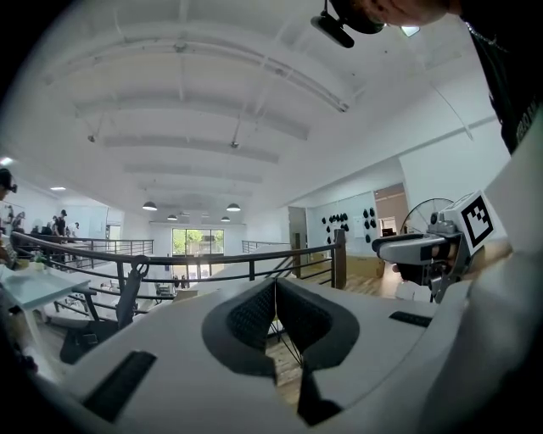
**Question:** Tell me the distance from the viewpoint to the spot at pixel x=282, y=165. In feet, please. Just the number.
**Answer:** 13

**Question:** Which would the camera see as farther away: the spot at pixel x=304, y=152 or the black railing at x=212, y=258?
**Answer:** spot at pixel x=304, y=152

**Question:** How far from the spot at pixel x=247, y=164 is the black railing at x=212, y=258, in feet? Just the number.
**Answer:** 12

